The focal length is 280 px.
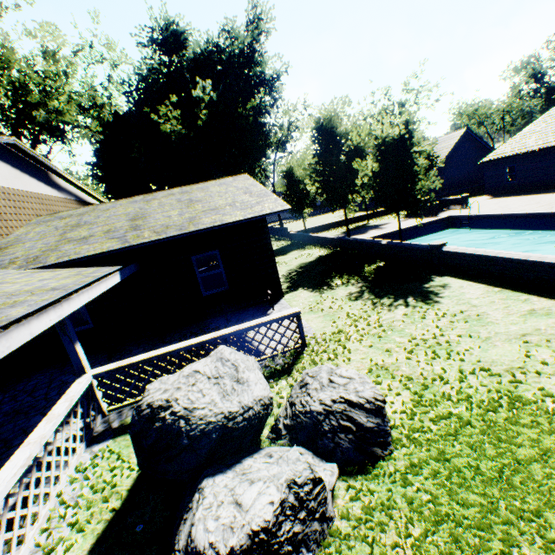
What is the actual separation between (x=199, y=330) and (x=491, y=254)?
983 cm

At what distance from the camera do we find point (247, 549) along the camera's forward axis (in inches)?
105

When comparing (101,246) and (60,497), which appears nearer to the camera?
(60,497)

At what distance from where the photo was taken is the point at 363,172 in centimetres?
1258

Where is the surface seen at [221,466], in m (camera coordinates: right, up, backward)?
(-0.73, -2.46, -3.60)

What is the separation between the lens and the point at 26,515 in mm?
4160

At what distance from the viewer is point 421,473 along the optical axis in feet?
11.5

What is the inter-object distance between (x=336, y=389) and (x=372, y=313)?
4293mm

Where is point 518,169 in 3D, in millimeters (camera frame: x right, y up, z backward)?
(21924, 9836, -25281)

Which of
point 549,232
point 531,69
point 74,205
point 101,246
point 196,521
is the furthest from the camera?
point 531,69

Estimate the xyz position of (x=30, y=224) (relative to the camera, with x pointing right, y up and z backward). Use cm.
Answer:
(-1118, 242, -1257)

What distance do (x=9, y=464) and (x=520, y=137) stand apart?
1470 inches

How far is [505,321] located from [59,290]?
932 centimetres

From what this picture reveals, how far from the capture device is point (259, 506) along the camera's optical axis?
2.98 meters

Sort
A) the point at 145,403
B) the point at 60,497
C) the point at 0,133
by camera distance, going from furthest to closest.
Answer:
the point at 0,133 > the point at 60,497 > the point at 145,403

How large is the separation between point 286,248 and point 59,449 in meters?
20.7

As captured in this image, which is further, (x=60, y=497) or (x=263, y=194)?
(x=263, y=194)

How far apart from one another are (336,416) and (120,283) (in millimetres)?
8991

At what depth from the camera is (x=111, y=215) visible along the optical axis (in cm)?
1184

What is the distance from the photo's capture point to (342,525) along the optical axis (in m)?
3.17

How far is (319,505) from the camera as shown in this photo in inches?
125

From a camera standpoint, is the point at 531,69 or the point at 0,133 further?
the point at 531,69

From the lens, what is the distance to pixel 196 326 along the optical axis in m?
10.5
